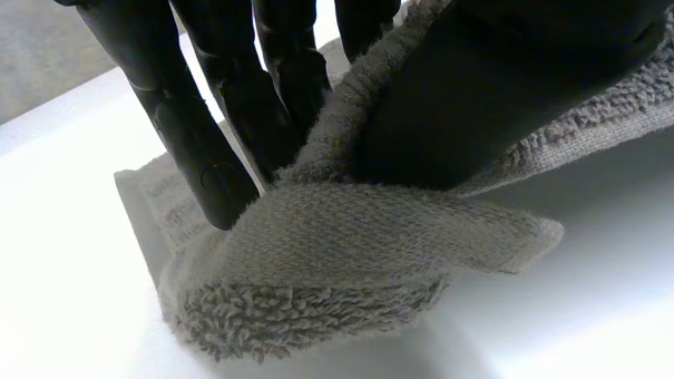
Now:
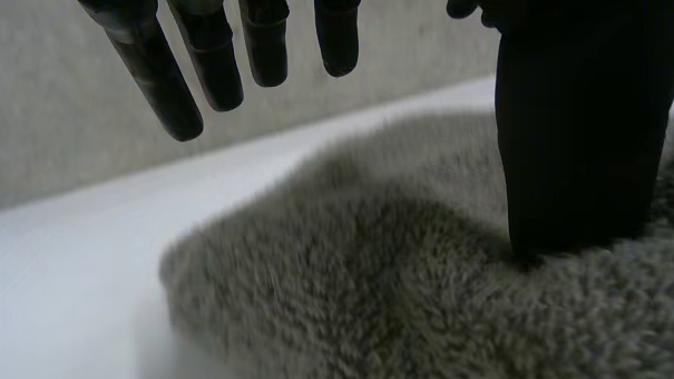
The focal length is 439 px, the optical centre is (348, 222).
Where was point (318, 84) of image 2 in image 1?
out of view
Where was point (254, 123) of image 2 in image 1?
out of view
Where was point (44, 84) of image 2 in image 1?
out of view
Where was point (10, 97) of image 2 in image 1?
out of view
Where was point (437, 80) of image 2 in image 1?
out of view
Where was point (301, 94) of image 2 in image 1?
out of view
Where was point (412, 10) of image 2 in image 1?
out of view
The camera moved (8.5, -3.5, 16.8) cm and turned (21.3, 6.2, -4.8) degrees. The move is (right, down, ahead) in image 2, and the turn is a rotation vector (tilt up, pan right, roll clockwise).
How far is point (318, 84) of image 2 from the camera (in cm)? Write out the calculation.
Same point in image 1: out of view, so can't triangulate
Depth ≈ 67.4 cm
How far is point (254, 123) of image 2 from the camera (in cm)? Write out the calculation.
Same point in image 1: out of view, so can't triangulate
Depth ≈ 64.3 cm
